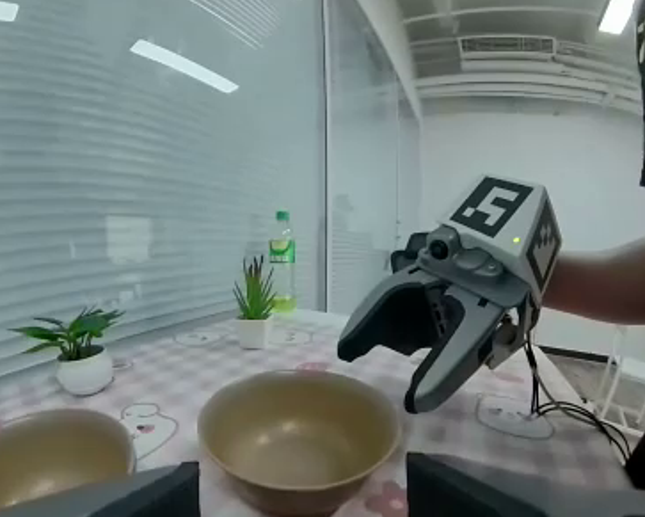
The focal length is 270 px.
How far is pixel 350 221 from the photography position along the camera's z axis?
1.173 m

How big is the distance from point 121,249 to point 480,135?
11.231 ft

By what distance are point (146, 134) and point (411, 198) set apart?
7.473 feet

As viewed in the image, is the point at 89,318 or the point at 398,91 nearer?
the point at 89,318

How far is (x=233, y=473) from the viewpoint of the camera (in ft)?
0.286

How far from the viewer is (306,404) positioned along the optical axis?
0.600ft

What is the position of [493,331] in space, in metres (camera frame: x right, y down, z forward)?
(0.122, 0.046, 0.169)

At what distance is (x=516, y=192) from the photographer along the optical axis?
7.18 inches

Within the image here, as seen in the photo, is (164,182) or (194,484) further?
(164,182)

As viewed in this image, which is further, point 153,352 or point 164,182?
point 164,182

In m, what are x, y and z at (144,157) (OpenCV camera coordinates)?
(-0.295, -0.187, 0.409)

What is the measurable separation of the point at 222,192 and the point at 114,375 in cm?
42.8

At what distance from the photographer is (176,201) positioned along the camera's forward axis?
47.0cm

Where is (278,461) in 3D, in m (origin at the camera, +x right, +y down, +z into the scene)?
(-0.029, 0.136, 0.146)

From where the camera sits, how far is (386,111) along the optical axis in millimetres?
1668

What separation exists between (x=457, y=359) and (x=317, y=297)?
2.646ft

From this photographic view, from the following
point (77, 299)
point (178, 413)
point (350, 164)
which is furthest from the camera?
point (350, 164)

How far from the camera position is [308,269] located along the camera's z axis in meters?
0.896

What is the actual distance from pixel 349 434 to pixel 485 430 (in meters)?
0.131

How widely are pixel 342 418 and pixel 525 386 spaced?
10.22 inches

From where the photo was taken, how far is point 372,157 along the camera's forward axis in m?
1.410

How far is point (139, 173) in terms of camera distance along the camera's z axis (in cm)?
40.2

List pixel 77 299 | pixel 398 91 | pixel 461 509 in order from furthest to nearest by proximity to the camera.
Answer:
pixel 398 91 > pixel 77 299 > pixel 461 509
